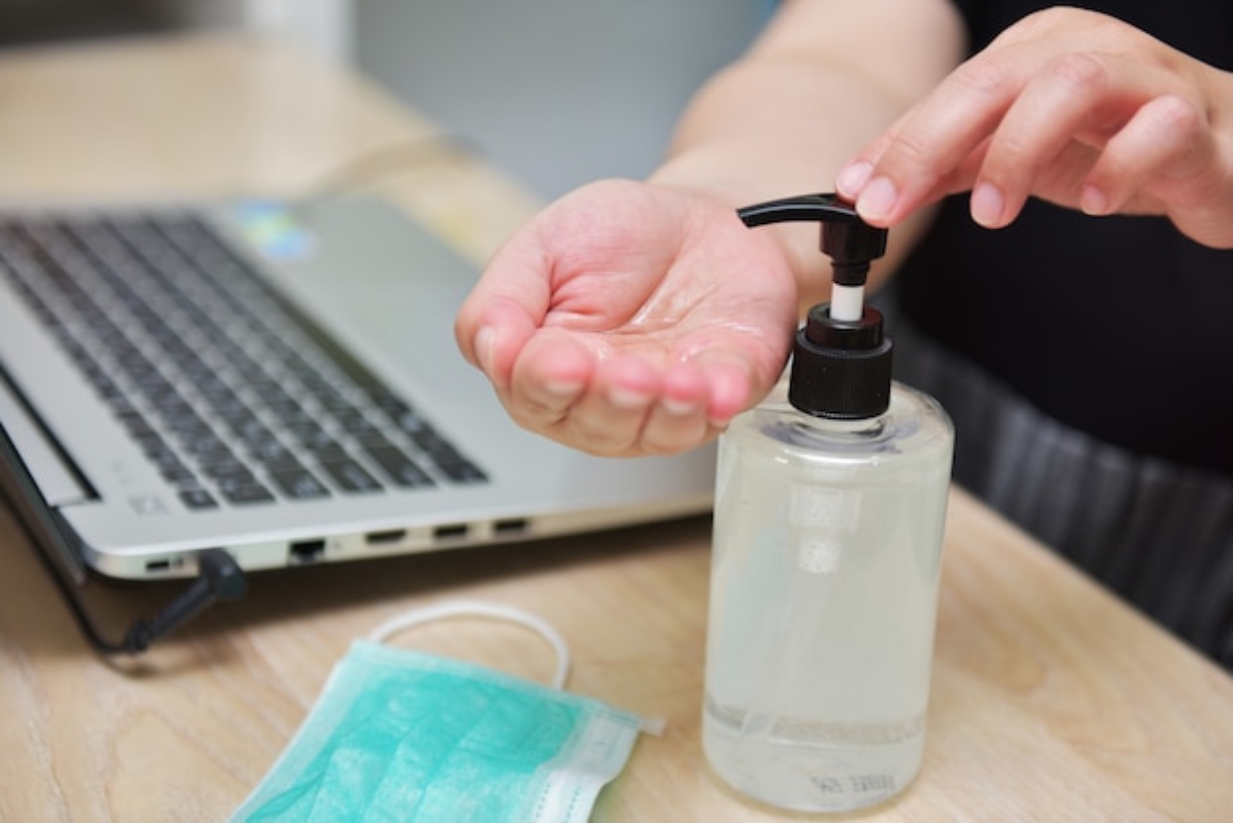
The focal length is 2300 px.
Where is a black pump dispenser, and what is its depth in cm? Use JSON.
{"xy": [832, 327], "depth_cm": 63.0}
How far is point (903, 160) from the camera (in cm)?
63.7
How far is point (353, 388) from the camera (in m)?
0.852
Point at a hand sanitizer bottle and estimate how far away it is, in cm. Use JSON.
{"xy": [828, 556], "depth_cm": 64.4}
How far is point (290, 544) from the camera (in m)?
0.740
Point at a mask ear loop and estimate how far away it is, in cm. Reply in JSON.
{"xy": [487, 613], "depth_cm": 76.6}
